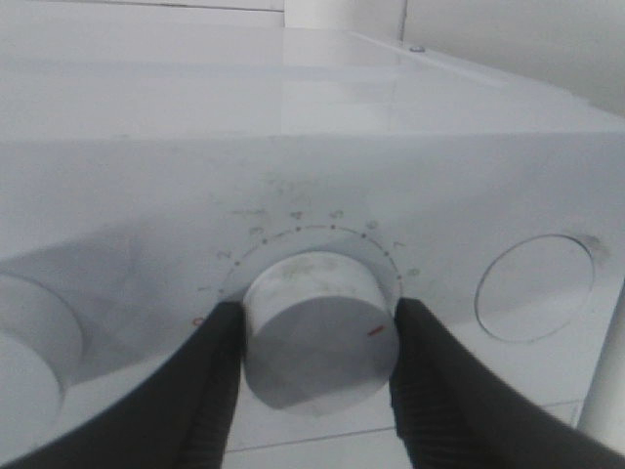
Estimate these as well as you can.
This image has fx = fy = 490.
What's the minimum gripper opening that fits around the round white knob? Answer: It measures about 32 mm.
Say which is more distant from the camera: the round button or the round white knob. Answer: The round button, I'd say.
